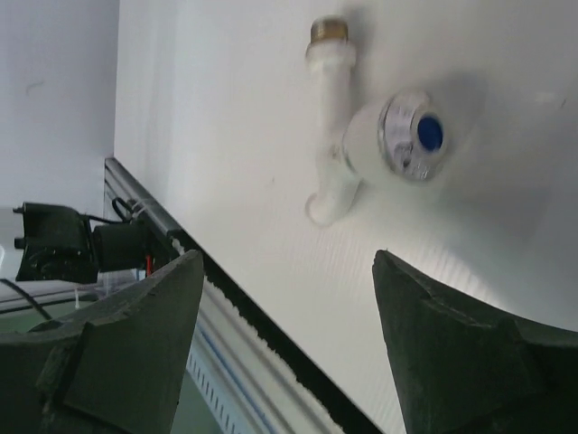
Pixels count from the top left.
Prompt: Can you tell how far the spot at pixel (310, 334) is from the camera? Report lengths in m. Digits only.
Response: 0.236

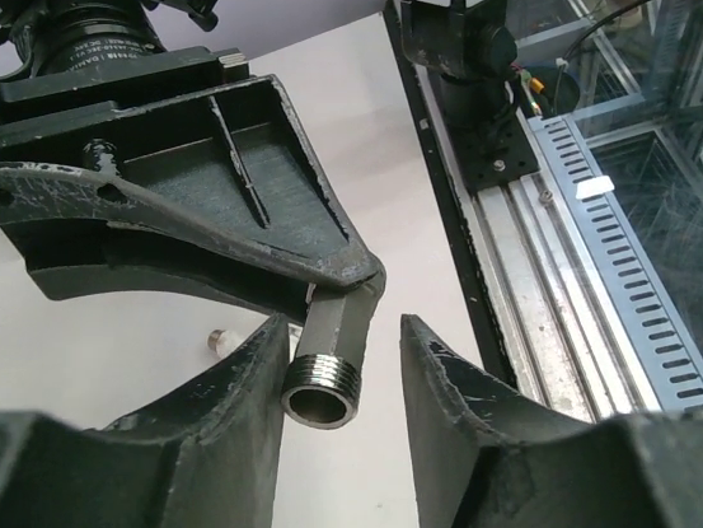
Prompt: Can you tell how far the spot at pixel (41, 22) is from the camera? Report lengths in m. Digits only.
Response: 0.191

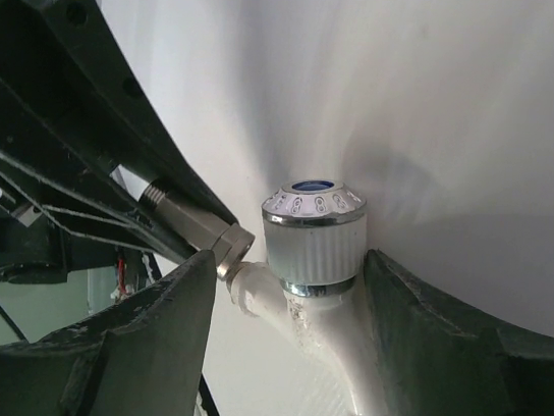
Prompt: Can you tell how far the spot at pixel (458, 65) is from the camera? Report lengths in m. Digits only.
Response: 0.117

